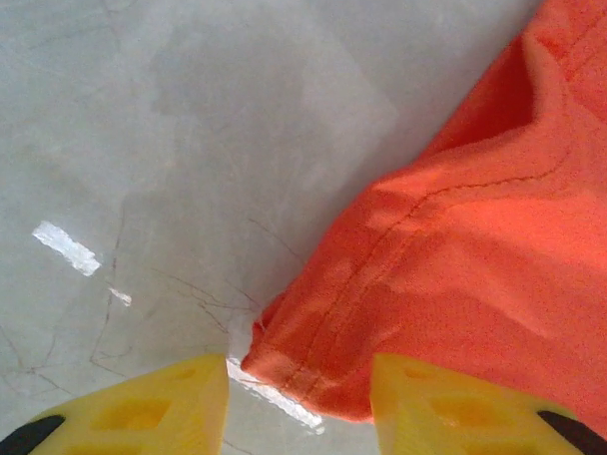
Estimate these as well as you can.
Operator: I want to know how far point column 516, row 25 is from the camera.
Robot: 86 mm
Operator: How far into the scene is point column 160, row 366, counting from the camera?
Robot: 96 mm
Operator: How far does the camera sit from point column 31, row 286?
Robot: 85 mm
Operator: Identify the one closer to the camera: point column 255, row 436 or point column 80, row 303.
Robot: Point column 80, row 303
